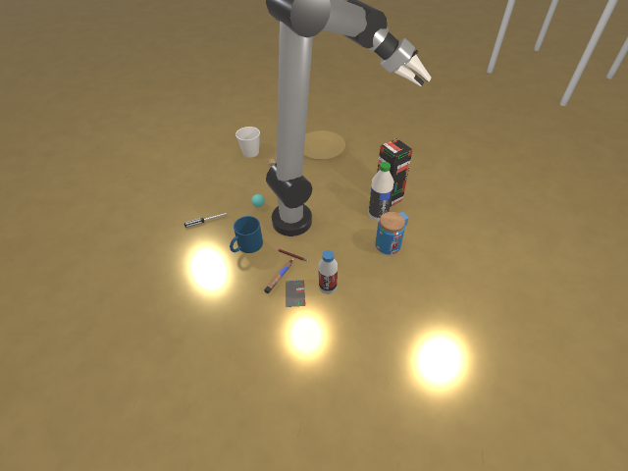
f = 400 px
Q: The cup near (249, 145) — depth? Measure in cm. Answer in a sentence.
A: The image puts the cup near (249, 145) at a depth of 148 cm.
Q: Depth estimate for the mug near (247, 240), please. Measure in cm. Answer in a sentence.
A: The mug near (247, 240) has a depth from the camera of 118 cm.
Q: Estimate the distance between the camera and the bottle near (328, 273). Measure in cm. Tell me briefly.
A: The bottle near (328, 273) sits 104 cm from the camera.
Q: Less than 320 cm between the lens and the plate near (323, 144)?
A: Yep
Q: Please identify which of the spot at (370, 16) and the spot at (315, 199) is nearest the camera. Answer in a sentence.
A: In this photo, of the spot at (370, 16) and the spot at (315, 199), the one closer to the camera is the spot at (370, 16).
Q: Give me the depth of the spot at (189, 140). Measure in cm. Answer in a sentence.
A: The spot at (189, 140) has a depth from the camera of 162 cm.
